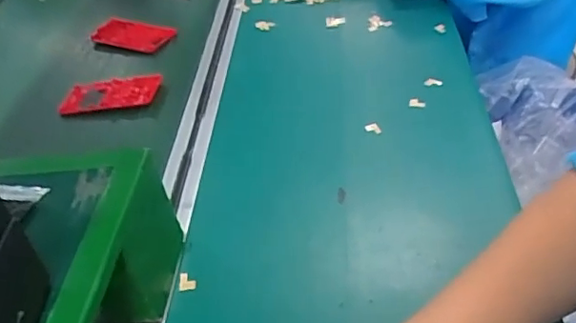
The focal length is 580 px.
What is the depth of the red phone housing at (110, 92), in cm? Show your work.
Opposite edges: (61, 101), (159, 89)
Physical span ≈ 12.5 cm
Span in the image = √((159 − 61)² + (101 − 89)²) = 99 px
Depth = focal length × physical span ÷ span in the image = 580 × 12.5 ÷ 99 = 73.2 cm
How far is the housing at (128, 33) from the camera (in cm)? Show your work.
Opposite edges: (95, 29), (168, 42)
Physical span ≈ 11.0 cm
Span in the image = √((168 − 95)² + (42 − 29)²) = 74 px
Depth = focal length × physical span ÷ span in the image = 580 × 11.0 ÷ 74 = 86.2 cm
